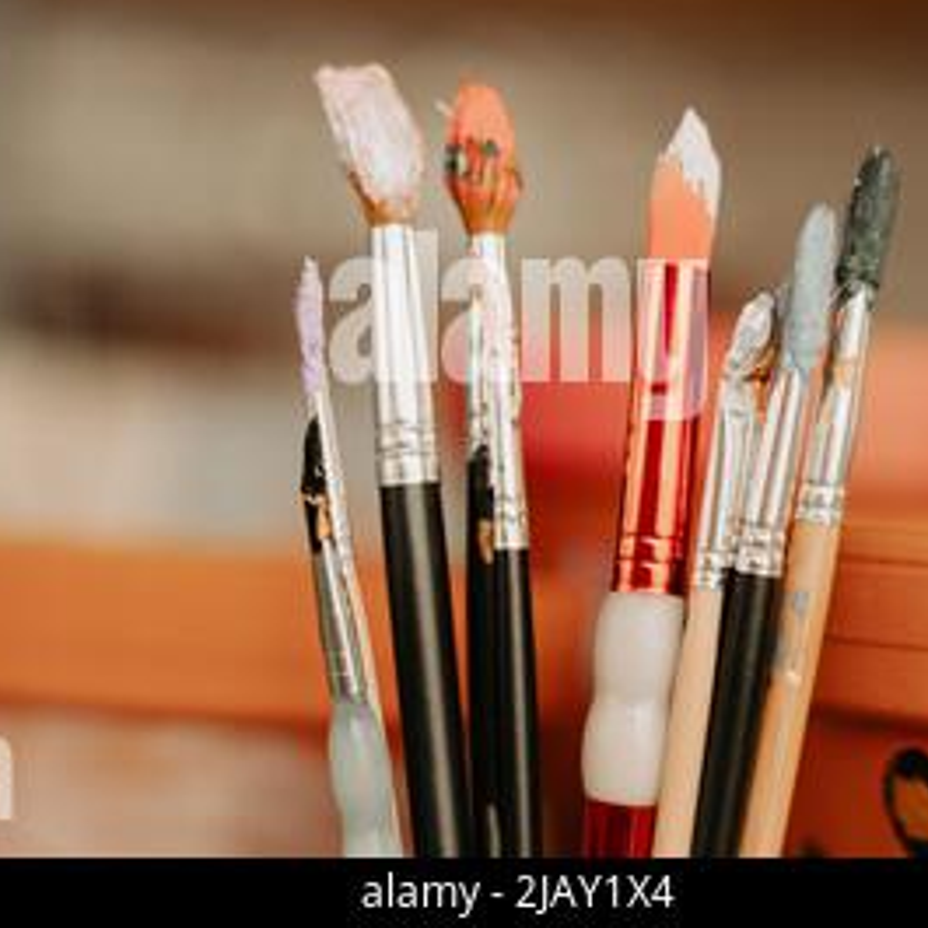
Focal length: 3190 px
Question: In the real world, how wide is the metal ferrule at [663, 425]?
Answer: 0.9 centimeters.

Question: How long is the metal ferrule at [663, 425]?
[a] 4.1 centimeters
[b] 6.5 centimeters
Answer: [a]

